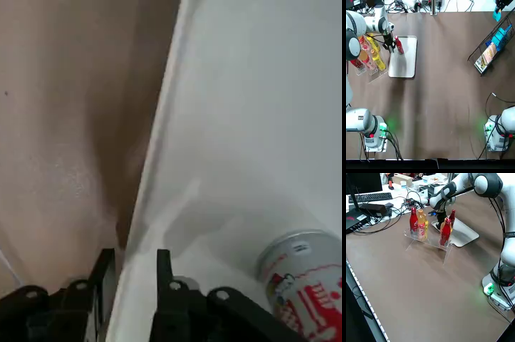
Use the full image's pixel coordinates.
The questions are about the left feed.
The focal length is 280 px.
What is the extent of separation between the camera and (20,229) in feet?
0.552

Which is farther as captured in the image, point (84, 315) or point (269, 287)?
point (269, 287)

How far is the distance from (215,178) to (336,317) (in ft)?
0.251

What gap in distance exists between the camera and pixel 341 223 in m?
0.155

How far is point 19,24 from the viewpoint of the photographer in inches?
4.78

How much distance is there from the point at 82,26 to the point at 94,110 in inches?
1.49

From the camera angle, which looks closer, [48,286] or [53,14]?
[53,14]

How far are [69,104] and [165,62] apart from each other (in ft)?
0.170

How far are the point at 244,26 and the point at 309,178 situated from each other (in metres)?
0.082

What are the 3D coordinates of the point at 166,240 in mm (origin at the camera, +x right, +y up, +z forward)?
(-3, -42, 167)

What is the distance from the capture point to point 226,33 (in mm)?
121

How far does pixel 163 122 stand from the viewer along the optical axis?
5.43 inches

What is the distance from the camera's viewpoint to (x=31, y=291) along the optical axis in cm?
10.1

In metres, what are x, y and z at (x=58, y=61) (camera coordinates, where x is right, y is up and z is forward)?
(-0.053, 0.052, 0.128)

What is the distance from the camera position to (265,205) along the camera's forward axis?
0.152 metres

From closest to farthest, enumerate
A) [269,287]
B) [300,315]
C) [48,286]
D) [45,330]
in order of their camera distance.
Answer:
[45,330]
[300,315]
[269,287]
[48,286]

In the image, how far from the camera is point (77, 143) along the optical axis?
14.4 cm

